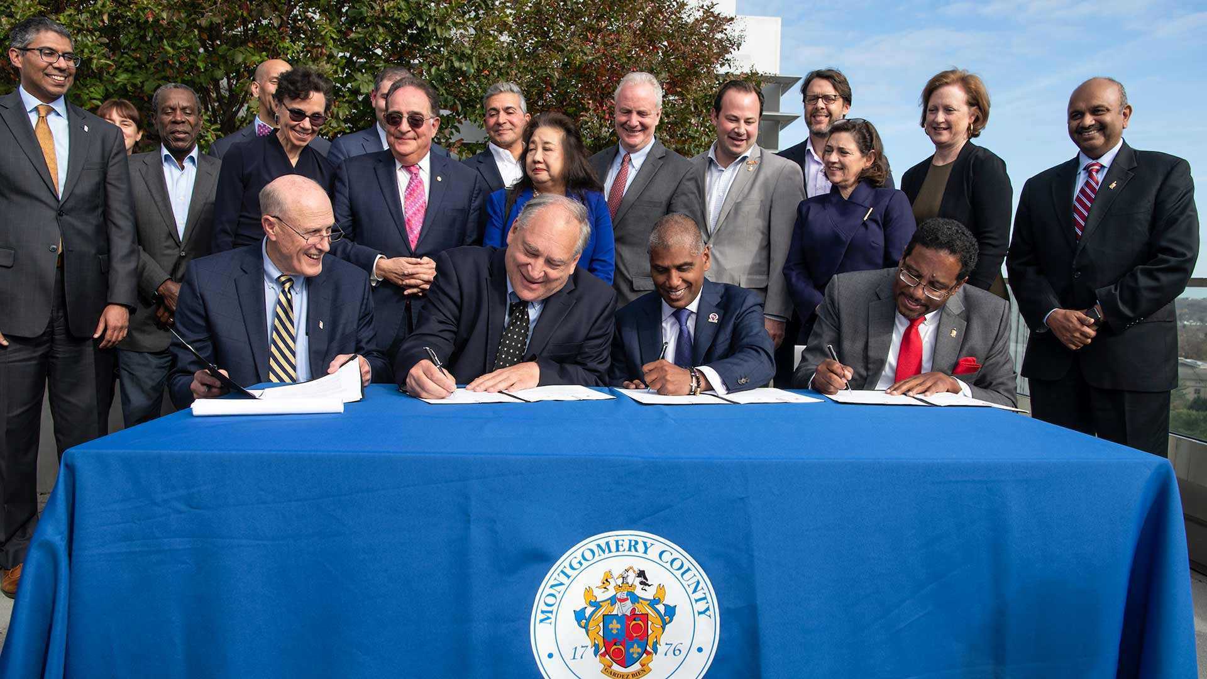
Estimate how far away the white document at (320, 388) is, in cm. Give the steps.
Edge pixels: (260, 396), (359, 362)
True span ≈ 32.8 cm
Apparent span = √((359 − 260)² + (396 − 362)²) = 105 px
Focal length ≈ 860 px
Distance from the camera = focal length × true span ÷ apparent span = 860 × 32.8 ÷ 105 = 268.6 cm
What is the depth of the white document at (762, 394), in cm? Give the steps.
Edge pixels: (706, 394), (820, 401)
True span ≈ 38.1 cm
Apparent span = √((820 − 706)² + (401 − 394)²) = 114 px
Distance from the camera = focal length × true span ÷ apparent span = 860 × 38.1 ÷ 114 = 287.4 cm
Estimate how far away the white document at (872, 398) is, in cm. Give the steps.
Edge pixels: (829, 398), (929, 403)
True span ≈ 33.3 cm
Apparent span = √((929 − 829)² + (403 − 398)²) = 100 px
Distance from the camera = focal length × true span ÷ apparent span = 860 × 33.3 ÷ 100 = 286.4 cm
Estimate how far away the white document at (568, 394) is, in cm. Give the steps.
Edge pixels: (509, 394), (607, 392)
True span ≈ 31.6 cm
Apparent span = √((607 − 509)² + (394 − 392)²) = 98 px
Distance from the camera = focal length × true span ÷ apparent span = 860 × 31.6 ÷ 98 = 277.3 cm
